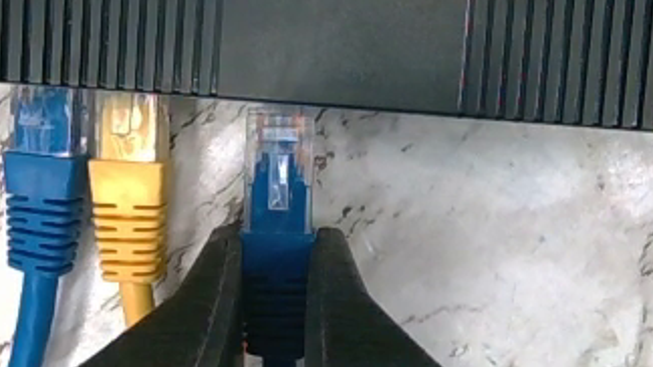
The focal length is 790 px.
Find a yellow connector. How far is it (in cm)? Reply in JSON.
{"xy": [132, 166], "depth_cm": 13.6}
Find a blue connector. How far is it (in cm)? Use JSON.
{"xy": [45, 158], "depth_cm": 13.7}
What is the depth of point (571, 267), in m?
0.151
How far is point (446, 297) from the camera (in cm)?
15.3
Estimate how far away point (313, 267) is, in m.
0.122
